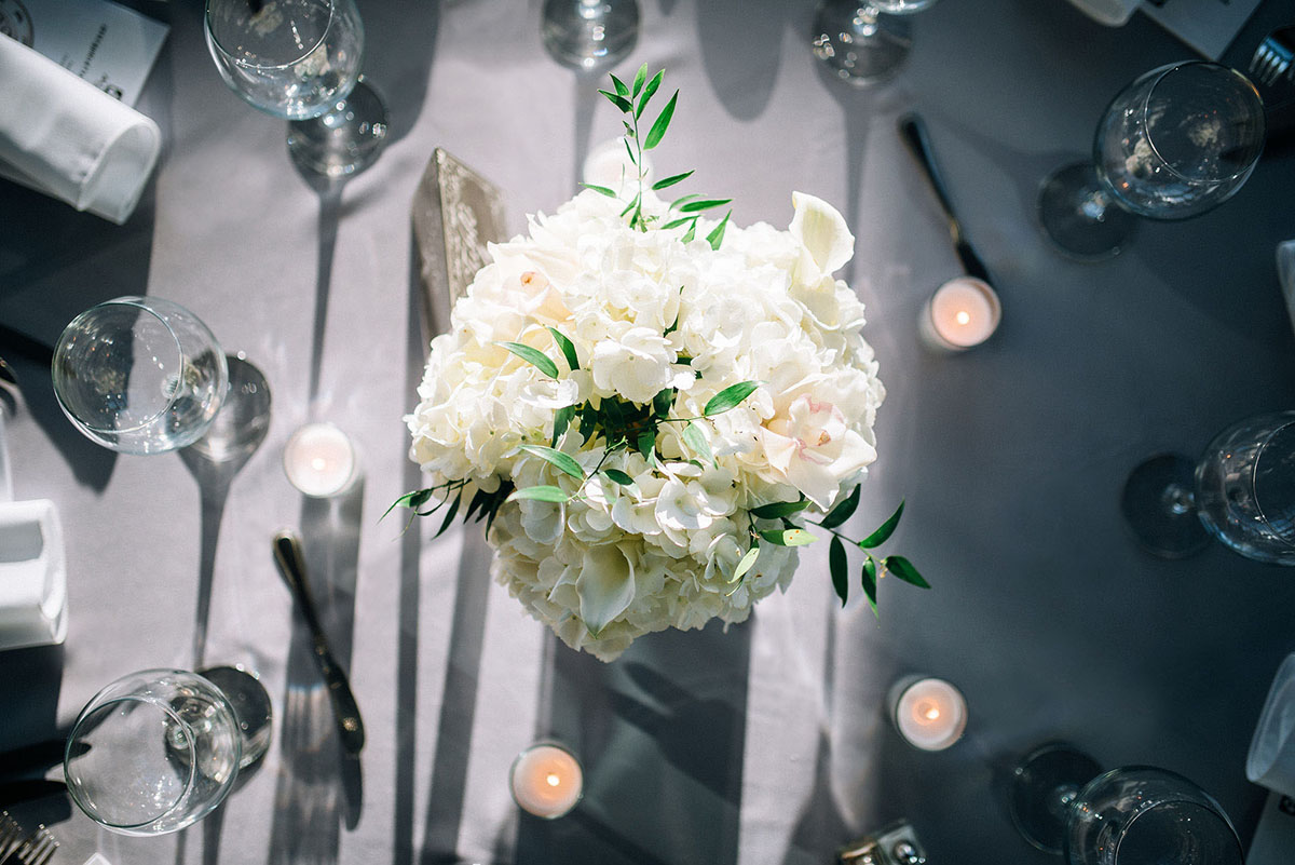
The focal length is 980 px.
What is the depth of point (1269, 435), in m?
0.644
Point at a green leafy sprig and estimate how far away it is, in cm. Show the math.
Pixel: (649, 142)
Endpoints: (614, 76), (687, 241)
Apparent size = √((687 − 614)² + (241 − 76)²) = 180 px
True size ≈ 8.9 cm
Distance from the camera = focal length × true size ÷ apparent size = 980 × 8.9 ÷ 180 = 48.5 cm
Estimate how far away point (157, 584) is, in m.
0.704
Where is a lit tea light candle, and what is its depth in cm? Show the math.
Pixel: (928, 713)
Endpoints: (893, 689), (960, 734)
Apparent size = √((960 − 893)² + (734 − 689)²) = 81 px
True size ≈ 5.8 cm
Distance from the camera = focal length × true size ÷ apparent size = 980 × 5.8 ÷ 81 = 70.2 cm
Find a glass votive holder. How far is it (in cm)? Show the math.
Pixel: (546, 780)
Endpoints: (525, 749), (570, 812)
Apparent size = √((570 − 525)² + (812 − 749)²) = 77 px
True size ≈ 5.4 cm
Distance from the camera = focal length × true size ÷ apparent size = 980 × 5.4 ÷ 77 = 68.7 cm
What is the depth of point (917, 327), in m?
0.732
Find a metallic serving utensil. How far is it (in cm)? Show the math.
Pixel: (318, 639)
Endpoints: (280, 534), (357, 752)
Apparent size = √((357 − 280)² + (752 − 534)²) = 231 px
True size ≈ 16.4 cm
Distance from the camera = focal length × true size ÷ apparent size = 980 × 16.4 ÷ 231 = 69.6 cm
